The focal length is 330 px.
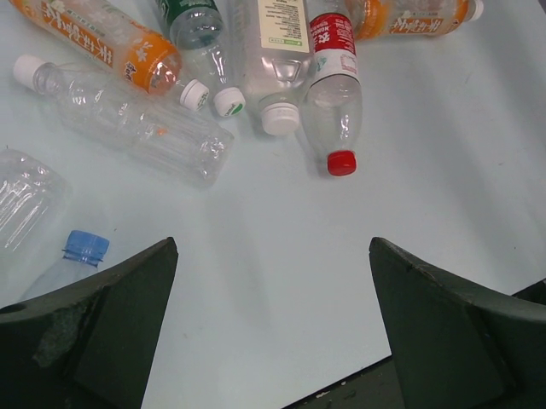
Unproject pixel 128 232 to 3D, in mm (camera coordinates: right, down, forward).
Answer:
(-145, 24, 326)

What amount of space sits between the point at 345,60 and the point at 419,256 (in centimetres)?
24.5

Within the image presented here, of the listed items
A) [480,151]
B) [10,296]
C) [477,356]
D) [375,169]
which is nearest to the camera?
[477,356]

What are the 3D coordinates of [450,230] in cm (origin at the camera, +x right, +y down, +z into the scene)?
(22.2, 2.9, 42.1)

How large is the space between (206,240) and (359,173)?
20.1 centimetres

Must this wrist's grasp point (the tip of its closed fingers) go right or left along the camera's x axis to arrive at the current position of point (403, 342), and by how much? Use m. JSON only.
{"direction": "right", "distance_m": 0.044}

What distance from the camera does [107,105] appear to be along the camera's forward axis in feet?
1.049

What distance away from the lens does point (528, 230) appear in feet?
1.481

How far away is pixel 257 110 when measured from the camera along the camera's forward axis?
0.365m

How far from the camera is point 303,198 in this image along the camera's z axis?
0.382 meters

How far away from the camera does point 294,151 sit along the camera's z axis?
0.396m

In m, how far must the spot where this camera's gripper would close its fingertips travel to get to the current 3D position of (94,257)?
0.201

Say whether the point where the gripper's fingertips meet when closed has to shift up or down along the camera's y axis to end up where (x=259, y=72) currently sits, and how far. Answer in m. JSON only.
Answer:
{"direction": "up", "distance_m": 0.154}

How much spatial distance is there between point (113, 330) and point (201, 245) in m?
0.246

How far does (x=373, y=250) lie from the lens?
0.143 m

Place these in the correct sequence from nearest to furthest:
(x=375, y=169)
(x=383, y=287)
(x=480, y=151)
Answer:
(x=383, y=287)
(x=375, y=169)
(x=480, y=151)

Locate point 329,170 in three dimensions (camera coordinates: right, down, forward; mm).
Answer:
(59, -40, 367)

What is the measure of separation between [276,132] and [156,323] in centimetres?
26.8

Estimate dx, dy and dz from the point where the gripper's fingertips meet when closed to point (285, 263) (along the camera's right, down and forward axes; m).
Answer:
(0.012, 0.043, 0.208)

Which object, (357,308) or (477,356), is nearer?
(477,356)

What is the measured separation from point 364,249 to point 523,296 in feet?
0.740

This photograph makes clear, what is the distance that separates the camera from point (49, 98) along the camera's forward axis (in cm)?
32.3

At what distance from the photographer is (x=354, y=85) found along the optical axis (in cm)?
37.3

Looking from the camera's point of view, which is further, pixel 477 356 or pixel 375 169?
pixel 375 169

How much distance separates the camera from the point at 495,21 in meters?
0.556

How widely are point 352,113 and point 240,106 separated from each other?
126 mm
